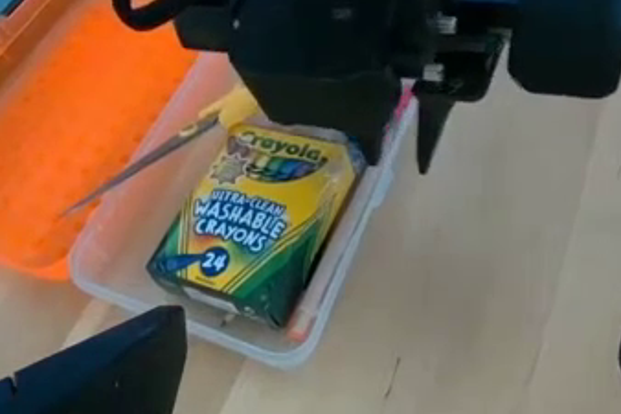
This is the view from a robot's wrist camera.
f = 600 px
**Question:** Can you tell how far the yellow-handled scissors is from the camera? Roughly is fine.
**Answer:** 0.37 m from the camera.

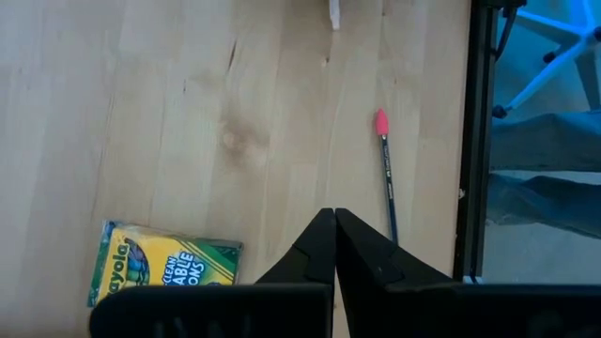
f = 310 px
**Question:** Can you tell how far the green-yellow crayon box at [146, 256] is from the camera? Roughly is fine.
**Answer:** 0.23 m from the camera.

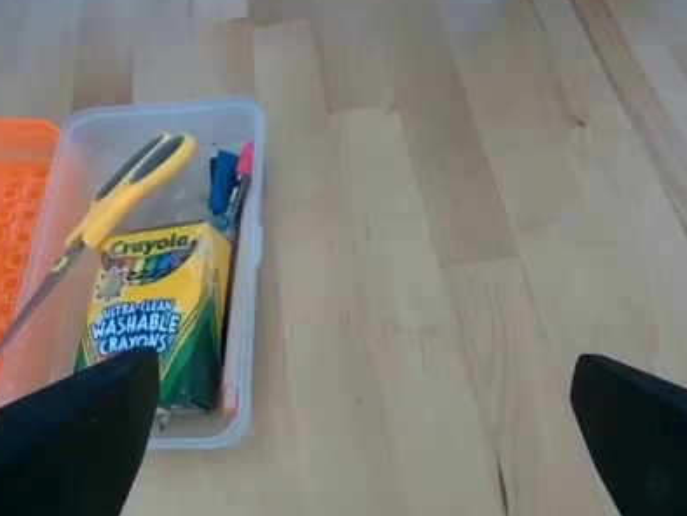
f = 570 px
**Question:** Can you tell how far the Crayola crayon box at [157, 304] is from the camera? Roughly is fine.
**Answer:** 0.29 m from the camera.

